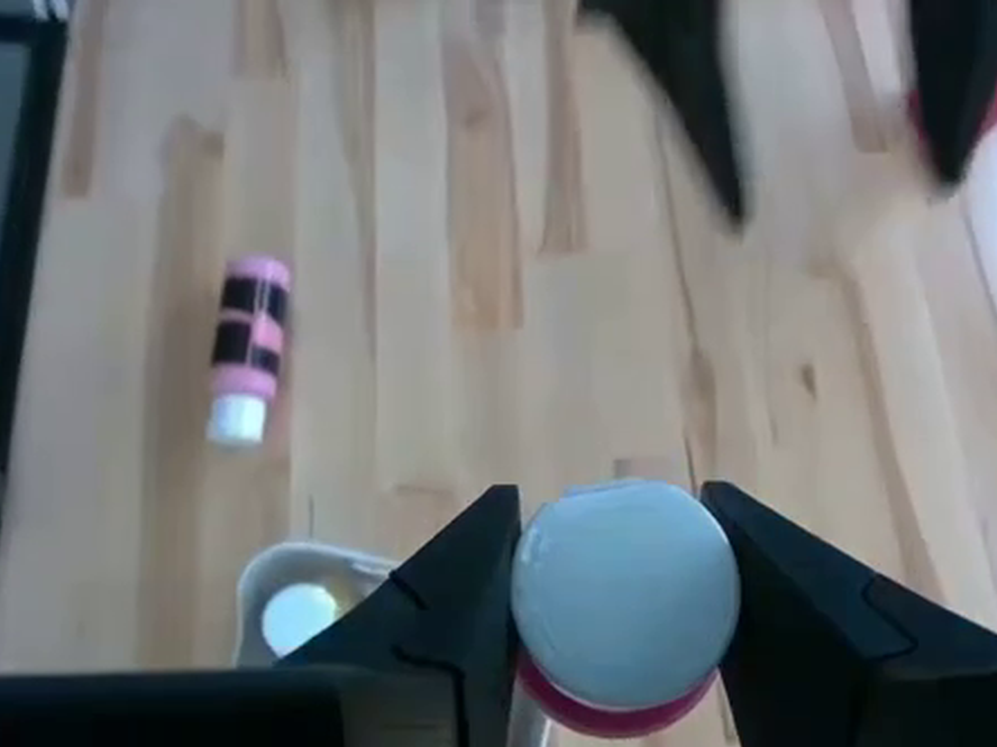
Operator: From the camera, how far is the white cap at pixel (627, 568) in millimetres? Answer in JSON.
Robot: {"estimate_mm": 85}
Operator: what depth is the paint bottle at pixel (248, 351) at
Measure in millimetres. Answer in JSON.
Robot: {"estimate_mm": 376}
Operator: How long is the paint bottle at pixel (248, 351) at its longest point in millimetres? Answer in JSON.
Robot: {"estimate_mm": 103}
